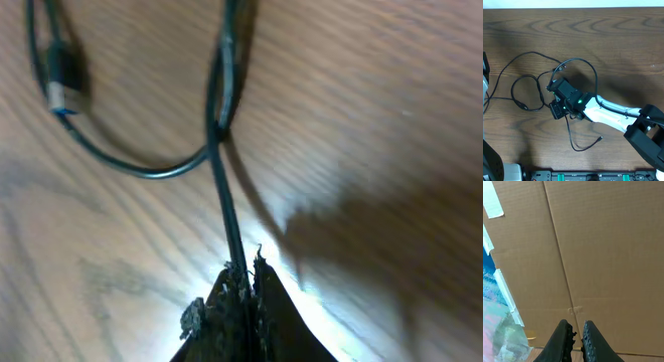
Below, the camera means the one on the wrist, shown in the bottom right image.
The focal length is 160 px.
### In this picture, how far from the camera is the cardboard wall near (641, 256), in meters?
0.370 meters

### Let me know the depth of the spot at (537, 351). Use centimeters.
59.9 centimeters

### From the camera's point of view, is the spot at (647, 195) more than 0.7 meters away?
No

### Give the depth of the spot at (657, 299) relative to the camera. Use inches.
16.1 inches

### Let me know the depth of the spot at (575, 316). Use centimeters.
50.4 centimeters

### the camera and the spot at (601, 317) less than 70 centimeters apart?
Yes

